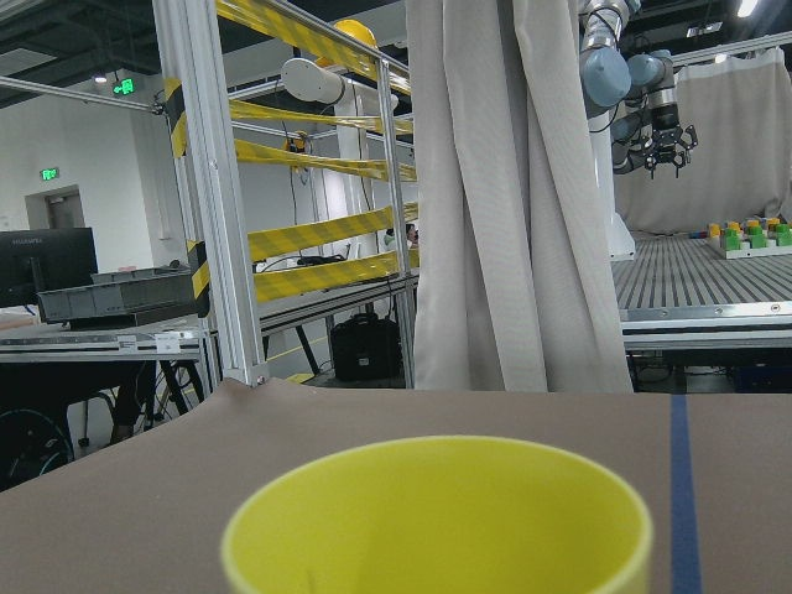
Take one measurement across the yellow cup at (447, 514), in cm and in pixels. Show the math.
Actual size ≈ 7.8 cm
Edge pixels: (234, 514), (649, 514)
Apparent size = 649 - 234 = 415 px
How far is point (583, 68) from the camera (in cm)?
123.7
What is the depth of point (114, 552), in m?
0.285
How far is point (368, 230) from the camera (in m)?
2.158
